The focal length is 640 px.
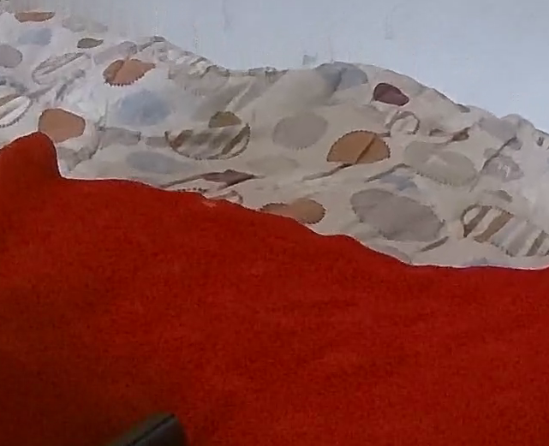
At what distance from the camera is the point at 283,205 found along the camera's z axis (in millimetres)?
461

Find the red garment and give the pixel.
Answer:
(300,353)

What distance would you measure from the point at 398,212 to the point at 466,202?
0.078 meters

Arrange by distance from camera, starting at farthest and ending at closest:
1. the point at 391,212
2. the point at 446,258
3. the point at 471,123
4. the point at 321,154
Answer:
the point at 471,123 > the point at 321,154 > the point at 391,212 > the point at 446,258

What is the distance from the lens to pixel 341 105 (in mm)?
676

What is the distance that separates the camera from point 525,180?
598mm

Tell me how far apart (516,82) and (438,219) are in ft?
3.521

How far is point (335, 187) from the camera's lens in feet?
1.651

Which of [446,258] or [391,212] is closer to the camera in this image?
[446,258]

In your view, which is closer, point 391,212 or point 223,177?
point 391,212

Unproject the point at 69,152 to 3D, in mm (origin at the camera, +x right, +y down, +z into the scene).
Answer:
(-190, -66, 569)

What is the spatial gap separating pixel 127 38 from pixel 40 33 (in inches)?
5.50

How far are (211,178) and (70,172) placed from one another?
0.122 meters

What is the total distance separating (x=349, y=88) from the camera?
0.721m

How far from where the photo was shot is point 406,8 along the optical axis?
147.6cm

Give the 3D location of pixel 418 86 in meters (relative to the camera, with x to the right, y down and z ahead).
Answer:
(0.177, -0.175, 0.784)

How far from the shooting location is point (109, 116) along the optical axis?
2.140 ft

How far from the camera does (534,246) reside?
46.2 centimetres
